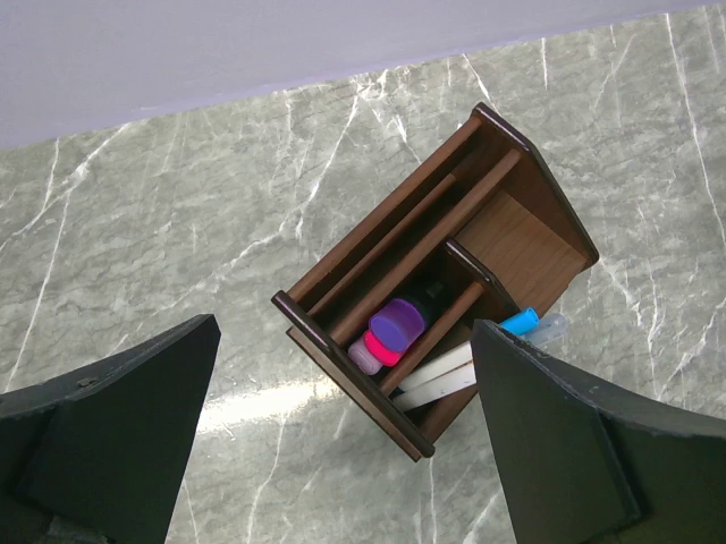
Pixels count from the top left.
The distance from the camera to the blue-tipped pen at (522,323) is 274 millimeters.
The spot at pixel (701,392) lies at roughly 375 millimeters from the camera.
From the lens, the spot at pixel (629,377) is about 377 millimeters away.
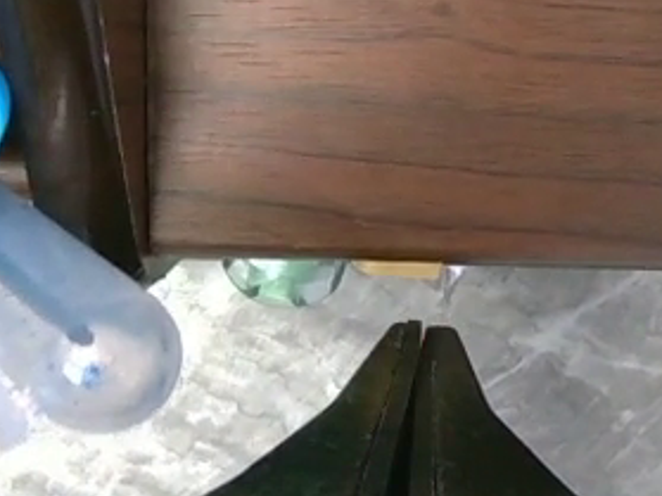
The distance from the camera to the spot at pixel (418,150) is 96 millimeters.
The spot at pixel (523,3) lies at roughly 93 millimeters from the camera.
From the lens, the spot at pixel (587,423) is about 192 millimeters away.
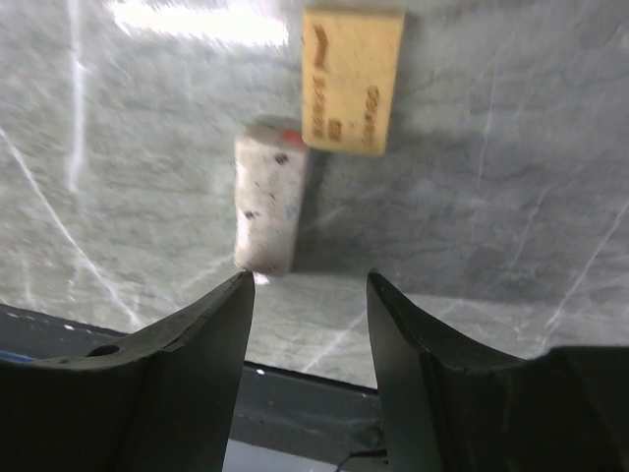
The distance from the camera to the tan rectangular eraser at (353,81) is 88 millimeters.
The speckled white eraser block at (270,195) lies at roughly 117 millimeters from the camera.
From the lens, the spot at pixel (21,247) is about 187 millimeters away.
